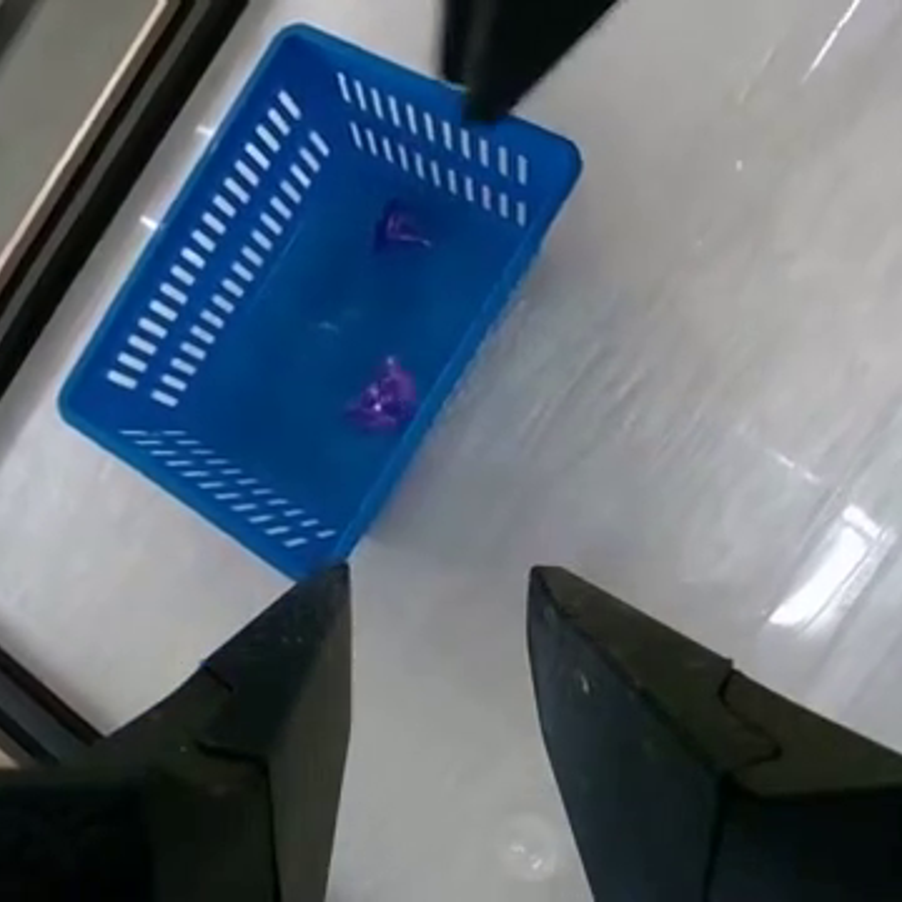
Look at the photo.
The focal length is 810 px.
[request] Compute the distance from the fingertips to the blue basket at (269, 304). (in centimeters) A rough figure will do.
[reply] It measures 22 centimetres.
